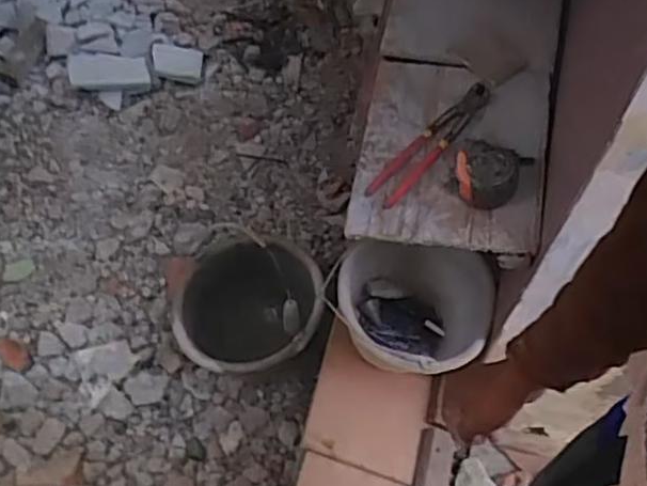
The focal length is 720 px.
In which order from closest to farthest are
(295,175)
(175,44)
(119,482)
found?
(119,482)
(295,175)
(175,44)

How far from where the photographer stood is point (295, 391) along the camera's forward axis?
60.75 inches

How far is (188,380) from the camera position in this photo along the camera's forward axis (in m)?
1.555

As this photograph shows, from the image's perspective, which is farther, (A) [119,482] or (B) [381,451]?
(A) [119,482]

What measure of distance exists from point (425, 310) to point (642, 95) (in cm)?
72.4

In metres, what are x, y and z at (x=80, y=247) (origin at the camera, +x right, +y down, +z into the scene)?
(-0.588, 0.011, 1.785)

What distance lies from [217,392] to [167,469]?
0.603 ft

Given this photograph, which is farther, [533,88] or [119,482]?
[119,482]

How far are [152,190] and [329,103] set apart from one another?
54.2 cm

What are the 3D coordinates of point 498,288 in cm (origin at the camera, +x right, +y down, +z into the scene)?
(26.8, 7.0, 109.5)

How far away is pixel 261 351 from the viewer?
170.3 cm

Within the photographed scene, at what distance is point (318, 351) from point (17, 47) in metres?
1.272

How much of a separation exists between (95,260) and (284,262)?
0.531 m

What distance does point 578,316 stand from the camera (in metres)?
0.556

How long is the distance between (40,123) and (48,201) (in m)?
0.232

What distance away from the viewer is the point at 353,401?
1217 mm

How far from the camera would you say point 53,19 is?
2.101 metres

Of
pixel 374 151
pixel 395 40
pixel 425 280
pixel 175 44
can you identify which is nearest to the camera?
pixel 374 151

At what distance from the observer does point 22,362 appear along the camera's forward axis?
62.56 inches

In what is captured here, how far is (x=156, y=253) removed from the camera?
1.769m

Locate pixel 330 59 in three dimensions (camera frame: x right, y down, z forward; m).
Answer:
(0.022, -0.547, 2.168)

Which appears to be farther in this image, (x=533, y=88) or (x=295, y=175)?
(x=295, y=175)

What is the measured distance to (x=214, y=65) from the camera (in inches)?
83.19
